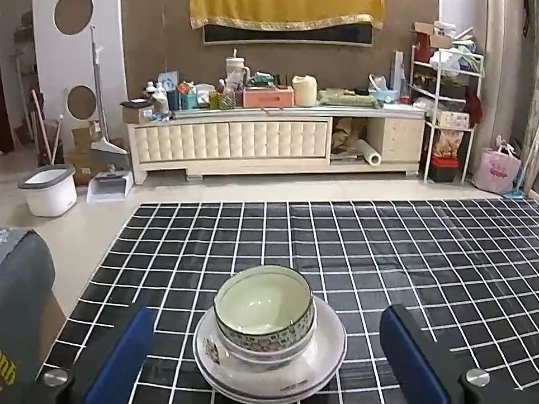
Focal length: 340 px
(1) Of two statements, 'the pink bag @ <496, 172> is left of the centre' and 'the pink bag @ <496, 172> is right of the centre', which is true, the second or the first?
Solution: the second
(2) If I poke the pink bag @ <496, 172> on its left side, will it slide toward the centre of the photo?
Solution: no
